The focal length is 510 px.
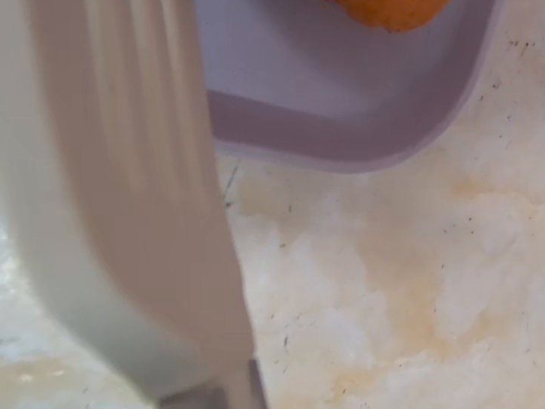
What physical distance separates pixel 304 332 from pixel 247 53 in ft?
0.258

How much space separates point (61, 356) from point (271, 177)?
0.204ft

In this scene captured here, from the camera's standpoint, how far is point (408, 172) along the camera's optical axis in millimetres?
147

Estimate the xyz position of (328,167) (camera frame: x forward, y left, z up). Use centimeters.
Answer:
(12.5, -1.4, 0.8)

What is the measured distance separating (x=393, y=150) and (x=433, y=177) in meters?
0.027

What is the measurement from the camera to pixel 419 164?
0.147 m

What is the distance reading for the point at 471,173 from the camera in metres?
0.152

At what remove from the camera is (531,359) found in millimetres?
193

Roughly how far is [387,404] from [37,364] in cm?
10.3

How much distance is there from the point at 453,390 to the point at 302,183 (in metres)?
0.106

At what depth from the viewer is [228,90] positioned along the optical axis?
126mm

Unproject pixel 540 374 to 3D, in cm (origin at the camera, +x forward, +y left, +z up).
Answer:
(19.9, -11.5, -7.1)

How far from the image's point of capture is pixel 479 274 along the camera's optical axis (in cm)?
16.9

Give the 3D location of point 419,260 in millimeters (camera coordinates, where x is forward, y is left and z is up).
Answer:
(159, -47, -17)

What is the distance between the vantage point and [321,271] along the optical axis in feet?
0.500

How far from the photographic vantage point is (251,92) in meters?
0.127

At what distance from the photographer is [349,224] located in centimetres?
14.9
